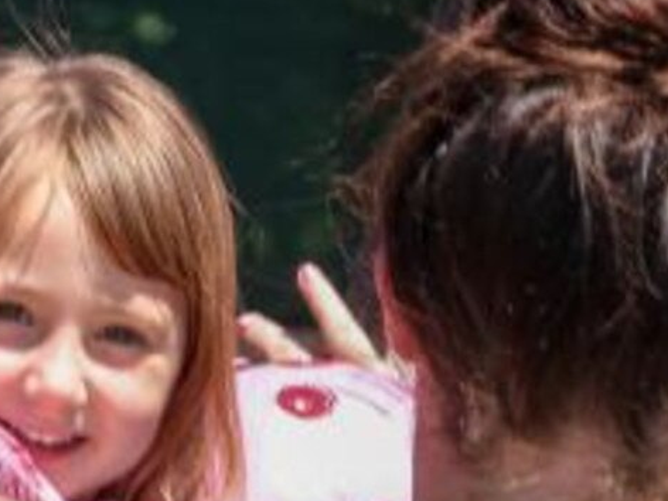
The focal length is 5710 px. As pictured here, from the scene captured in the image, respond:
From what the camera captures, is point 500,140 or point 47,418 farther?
point 47,418

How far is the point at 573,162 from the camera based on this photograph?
3.24 m

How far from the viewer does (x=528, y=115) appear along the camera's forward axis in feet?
10.7

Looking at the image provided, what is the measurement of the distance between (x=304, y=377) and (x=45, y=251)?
48 centimetres

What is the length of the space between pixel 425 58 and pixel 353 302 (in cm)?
147

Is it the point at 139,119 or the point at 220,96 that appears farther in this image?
the point at 220,96

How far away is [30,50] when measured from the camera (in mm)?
4417

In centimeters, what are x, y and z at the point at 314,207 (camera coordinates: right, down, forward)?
(-3, -8, 1019)

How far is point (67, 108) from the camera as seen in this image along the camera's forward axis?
399 centimetres

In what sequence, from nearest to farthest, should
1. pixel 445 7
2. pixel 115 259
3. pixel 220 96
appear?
pixel 115 259
pixel 445 7
pixel 220 96

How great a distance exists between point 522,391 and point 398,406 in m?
0.88

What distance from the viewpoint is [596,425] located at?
3.32 meters

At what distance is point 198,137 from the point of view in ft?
13.5

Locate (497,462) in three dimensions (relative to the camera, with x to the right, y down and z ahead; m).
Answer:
(0.09, 0.12, 3.32)

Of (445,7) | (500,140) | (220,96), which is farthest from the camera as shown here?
(220,96)

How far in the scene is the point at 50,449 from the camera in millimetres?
3936

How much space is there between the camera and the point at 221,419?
4099 millimetres

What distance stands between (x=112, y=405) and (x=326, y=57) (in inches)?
252

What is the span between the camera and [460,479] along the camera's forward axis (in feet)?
11.0

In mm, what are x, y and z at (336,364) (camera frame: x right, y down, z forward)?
(2, 87, 4348)

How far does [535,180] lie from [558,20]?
144mm

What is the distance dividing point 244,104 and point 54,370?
21.4 feet
